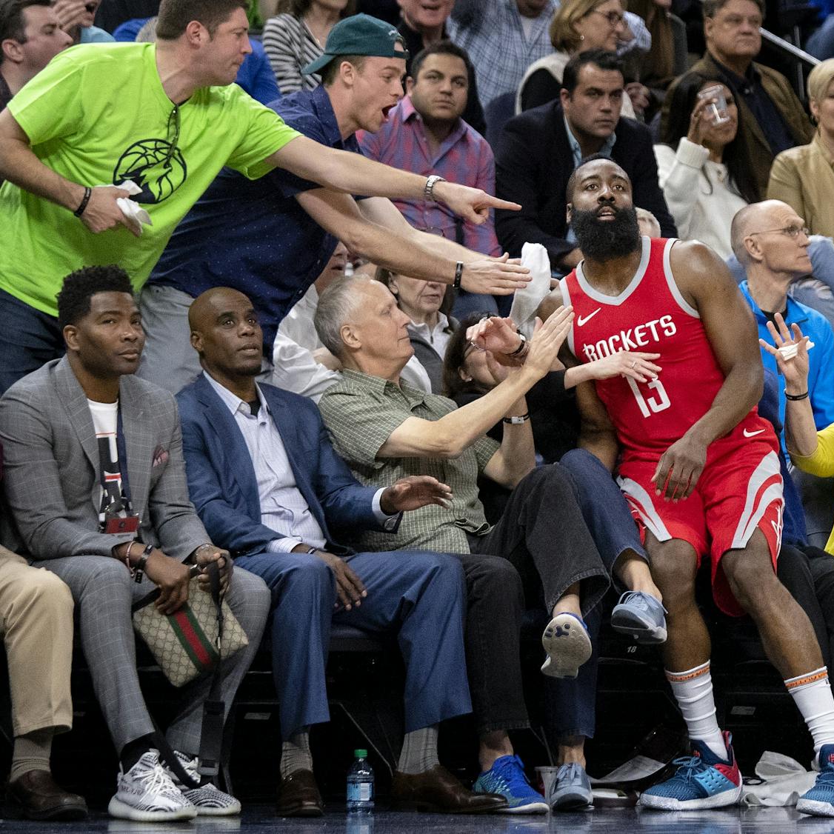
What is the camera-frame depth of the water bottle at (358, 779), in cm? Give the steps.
Edges: (360, 748), (360, 810)
Actual span across the line of sight ~ 16.8 cm
Span in the image = 810 - 748 = 62 px
Focal length ~ 3180 px
Distance from the camera = focal length * actual span / span in the image = 3180 * 16.8 / 62 = 861.7 cm
